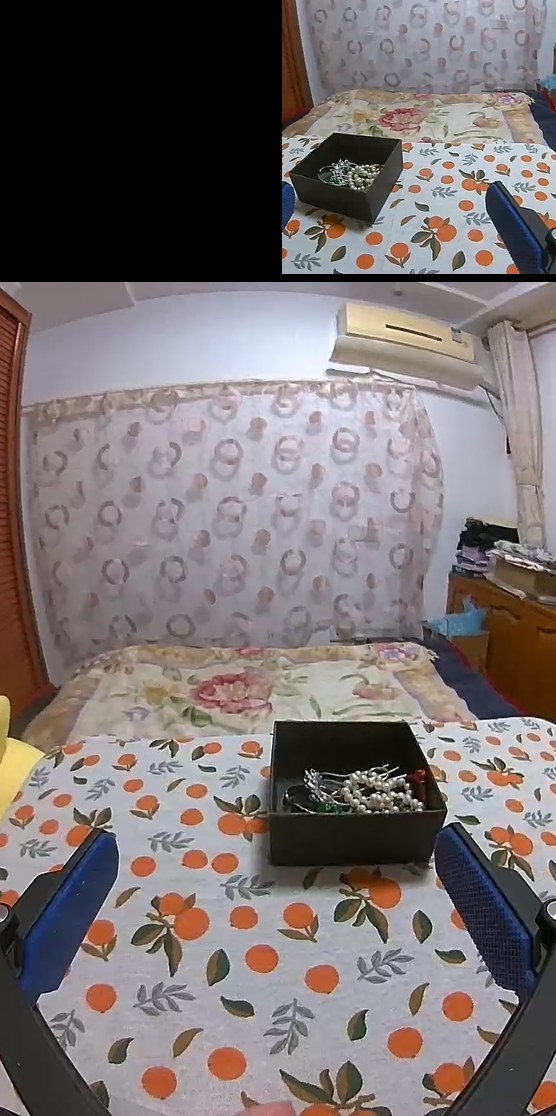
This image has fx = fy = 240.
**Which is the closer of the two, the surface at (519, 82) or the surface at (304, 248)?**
surface at (304, 248)

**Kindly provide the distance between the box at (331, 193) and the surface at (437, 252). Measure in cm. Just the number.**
15.2

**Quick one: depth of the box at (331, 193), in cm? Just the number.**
28.2

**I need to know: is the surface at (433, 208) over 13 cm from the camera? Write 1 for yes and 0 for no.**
1

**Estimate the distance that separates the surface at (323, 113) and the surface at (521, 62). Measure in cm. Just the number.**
176.9

